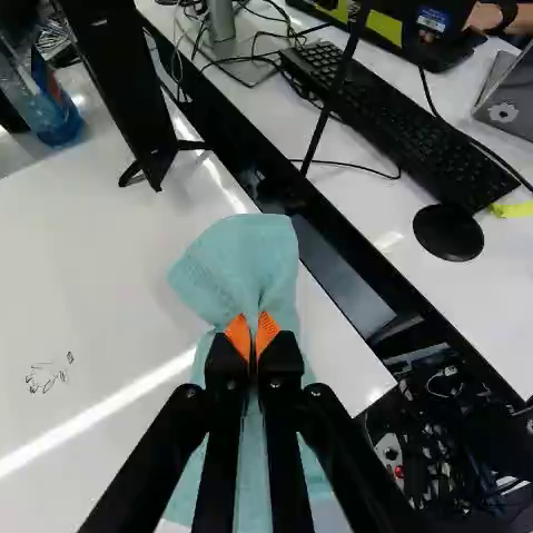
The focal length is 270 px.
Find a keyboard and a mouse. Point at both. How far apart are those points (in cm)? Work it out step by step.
Keyboard: pixel (396, 124), depth ≈ 40.3 cm
Mouse: pixel (448, 233), depth ≈ 35.0 cm
Difference in the image plane ≈ 18.0 cm
Depth difference = 40.3 − 35.0 = 5.3 cm
Straight-line distance = √(difference in the image plane² + depth difference²) = √(18.0² + 5.3²) = 18.8 cm
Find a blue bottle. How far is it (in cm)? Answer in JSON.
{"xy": [35, 100], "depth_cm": 38.4}
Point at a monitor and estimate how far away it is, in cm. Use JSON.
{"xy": [124, 90], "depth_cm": 24.5}
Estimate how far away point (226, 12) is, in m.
0.496
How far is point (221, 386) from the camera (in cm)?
12.5
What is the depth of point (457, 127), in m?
0.430
